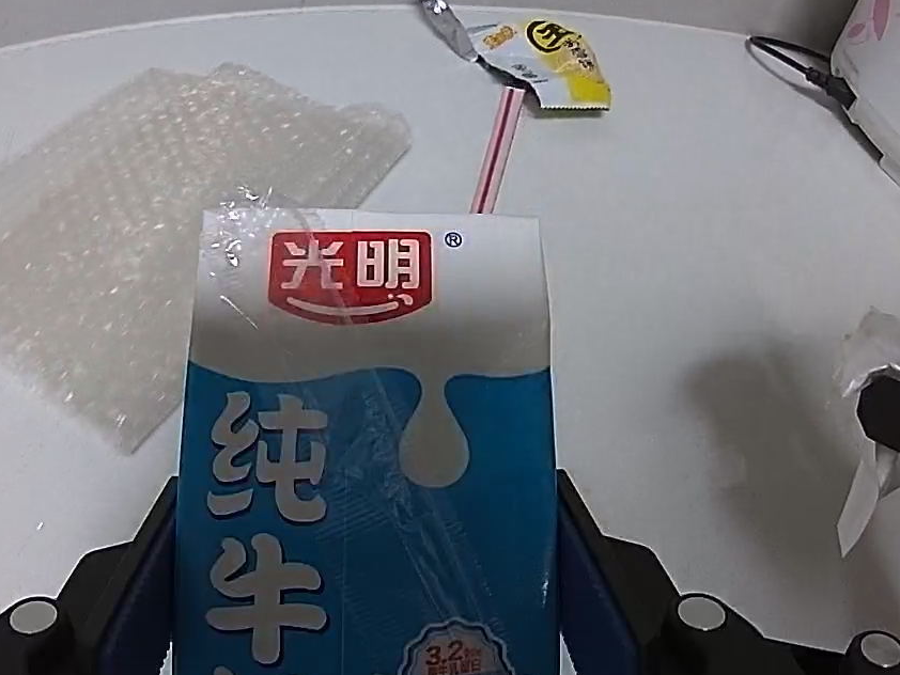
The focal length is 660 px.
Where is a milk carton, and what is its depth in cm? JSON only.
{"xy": [367, 626], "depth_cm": 9.4}
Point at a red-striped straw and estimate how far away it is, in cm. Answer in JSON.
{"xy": [497, 153], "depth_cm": 36.3}
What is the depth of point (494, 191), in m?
0.35
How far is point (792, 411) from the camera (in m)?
0.28
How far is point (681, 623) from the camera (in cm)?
7.1
